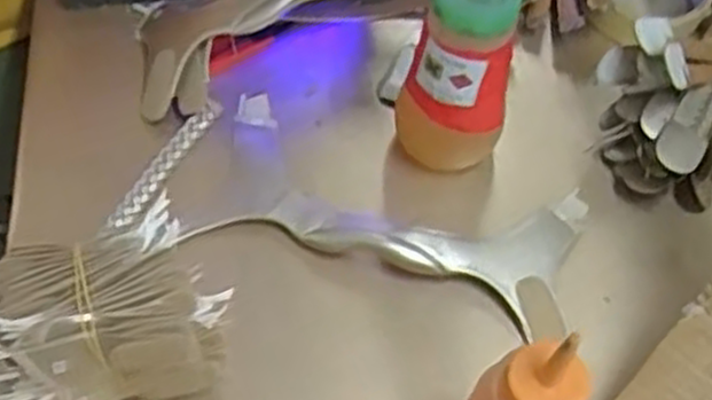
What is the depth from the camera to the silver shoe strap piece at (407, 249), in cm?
52.4
